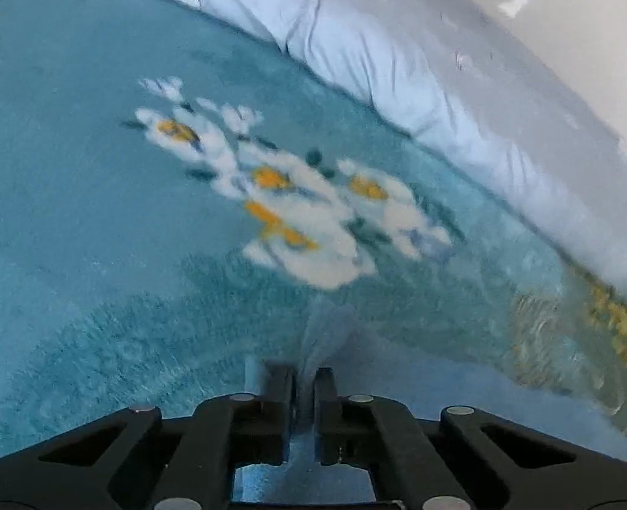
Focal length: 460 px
the surface at (409, 42) z-depth (mm): 394
measured depth of the surface at (185, 356) (mm): 172
viewer distance to the surface at (462, 501) (mm): 59
